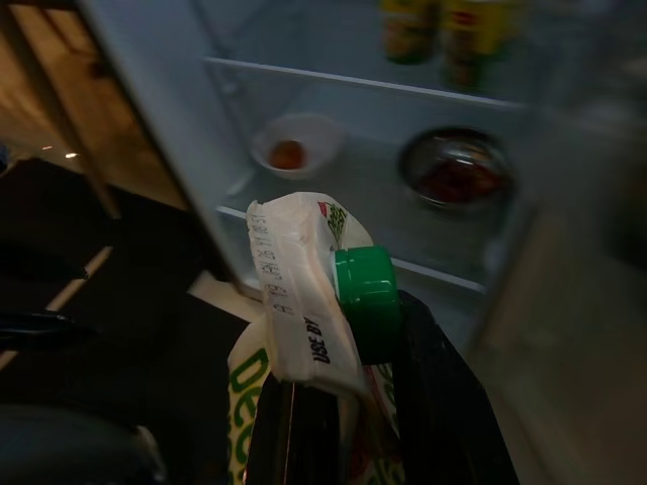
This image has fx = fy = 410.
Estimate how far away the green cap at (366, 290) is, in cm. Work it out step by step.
Actual span ≈ 2.5 cm
Edges: (359, 247), (380, 363)
Span in pixels = sqrt((380 - 359)^2 + (363 - 247)^2) = 118 px
Distance = focal length * actual span / span in pixels = 410 * 2.5 / 118 = 8.7 cm
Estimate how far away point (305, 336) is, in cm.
7.0
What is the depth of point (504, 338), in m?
0.384
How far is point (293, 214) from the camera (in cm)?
9.5
